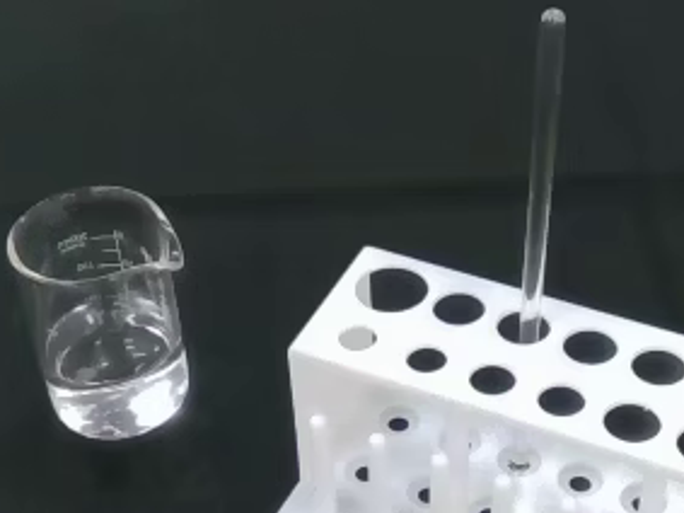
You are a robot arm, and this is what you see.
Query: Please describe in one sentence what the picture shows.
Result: A glass beaker containing some clear liquid stands on a dark surface to the left of a white test tube rack, which holds a single upright glass rod or tube.
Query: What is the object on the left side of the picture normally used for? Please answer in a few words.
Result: Holding, mixing and measuring liquids.
Query: Give me the depth of the white test tube rack at 588,480.
Result: ~59 cm
Query: Point 167,339 farther than point 542,407 by?
Result: ~9 cm
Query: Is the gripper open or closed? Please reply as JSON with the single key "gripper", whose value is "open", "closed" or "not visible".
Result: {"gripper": "not visible"}
